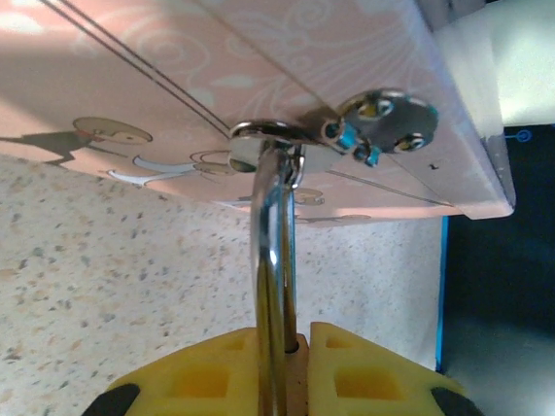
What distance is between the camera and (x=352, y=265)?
29.3 cm

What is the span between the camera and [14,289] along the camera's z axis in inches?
4.25

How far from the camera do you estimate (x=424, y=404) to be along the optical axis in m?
0.058

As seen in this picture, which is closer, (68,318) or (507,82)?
(68,318)

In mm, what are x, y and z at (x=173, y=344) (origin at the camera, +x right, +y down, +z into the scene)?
(-43, 56, 155)

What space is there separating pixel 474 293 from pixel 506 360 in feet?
0.330

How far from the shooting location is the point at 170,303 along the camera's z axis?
0.154 metres

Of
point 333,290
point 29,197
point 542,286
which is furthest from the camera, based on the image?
point 542,286

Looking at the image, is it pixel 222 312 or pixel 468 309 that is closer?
pixel 222 312

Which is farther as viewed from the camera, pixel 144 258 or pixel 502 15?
pixel 502 15

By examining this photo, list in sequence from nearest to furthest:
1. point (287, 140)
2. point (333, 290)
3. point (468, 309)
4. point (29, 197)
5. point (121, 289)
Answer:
point (287, 140) → point (29, 197) → point (121, 289) → point (333, 290) → point (468, 309)

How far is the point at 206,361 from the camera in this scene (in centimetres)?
7.1

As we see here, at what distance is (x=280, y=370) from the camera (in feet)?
0.214

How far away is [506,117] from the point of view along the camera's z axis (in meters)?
0.376

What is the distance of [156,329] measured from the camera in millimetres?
148

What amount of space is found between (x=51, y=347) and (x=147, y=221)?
0.051m

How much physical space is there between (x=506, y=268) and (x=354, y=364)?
578 millimetres

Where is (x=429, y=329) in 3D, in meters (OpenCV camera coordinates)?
(0.199, 0.160, 0.495)

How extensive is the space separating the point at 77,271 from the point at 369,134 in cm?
10.6

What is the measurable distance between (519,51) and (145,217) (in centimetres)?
38.1

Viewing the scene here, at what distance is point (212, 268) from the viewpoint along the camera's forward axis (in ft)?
0.563

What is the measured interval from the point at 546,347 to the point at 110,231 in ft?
1.981

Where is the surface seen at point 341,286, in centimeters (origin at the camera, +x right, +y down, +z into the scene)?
(4.7, 5.8, 27.9)
